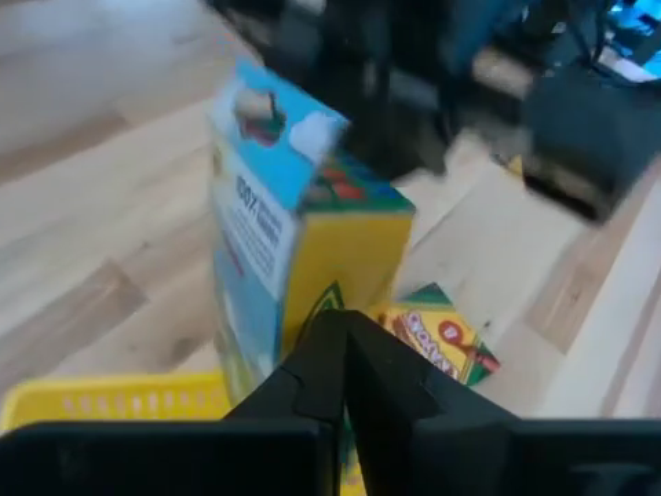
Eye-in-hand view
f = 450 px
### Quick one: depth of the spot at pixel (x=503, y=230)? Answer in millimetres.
397 mm.

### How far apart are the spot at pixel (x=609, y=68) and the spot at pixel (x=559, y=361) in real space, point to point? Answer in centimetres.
47 cm.

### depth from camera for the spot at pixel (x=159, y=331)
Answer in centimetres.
26 cm.

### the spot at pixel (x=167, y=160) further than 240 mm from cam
Yes.

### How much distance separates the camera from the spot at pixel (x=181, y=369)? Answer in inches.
10 in.

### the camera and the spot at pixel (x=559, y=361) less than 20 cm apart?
No.

